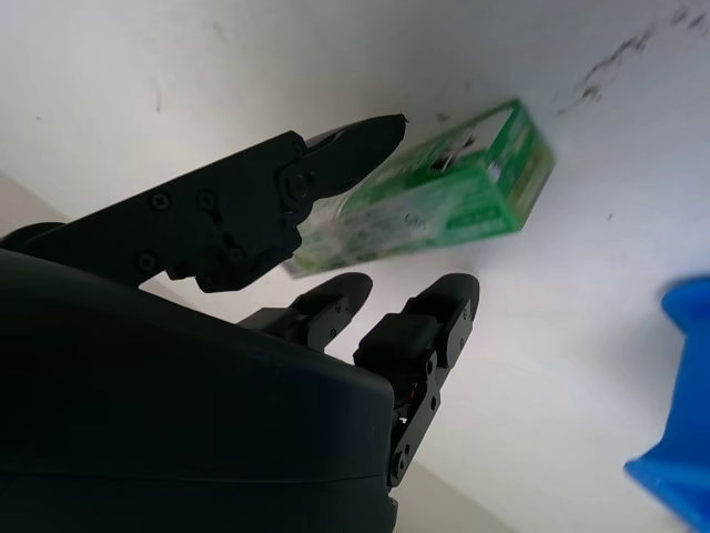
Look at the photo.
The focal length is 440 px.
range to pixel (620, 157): 0.127 m
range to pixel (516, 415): 0.310 m
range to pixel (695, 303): 0.142 m
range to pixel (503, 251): 0.184 m
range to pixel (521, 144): 0.124 m
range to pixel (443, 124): 0.150 m
